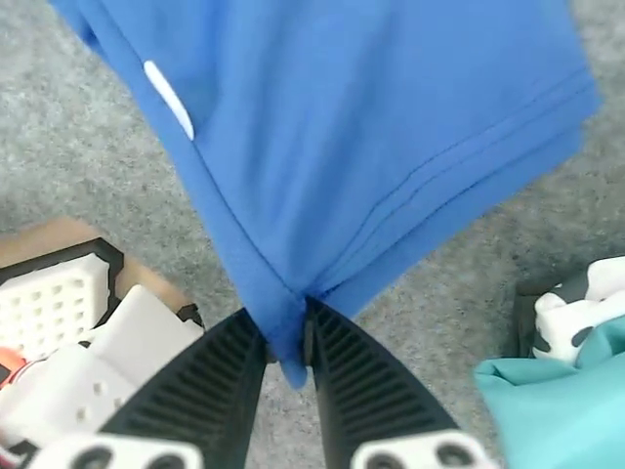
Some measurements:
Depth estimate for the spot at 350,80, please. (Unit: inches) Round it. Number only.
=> 6
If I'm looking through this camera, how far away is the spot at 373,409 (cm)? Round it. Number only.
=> 9
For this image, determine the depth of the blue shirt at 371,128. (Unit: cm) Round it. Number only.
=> 16
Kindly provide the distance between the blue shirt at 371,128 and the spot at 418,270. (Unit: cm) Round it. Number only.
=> 8
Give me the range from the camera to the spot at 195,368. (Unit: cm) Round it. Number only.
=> 10
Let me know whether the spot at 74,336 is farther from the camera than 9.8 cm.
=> yes
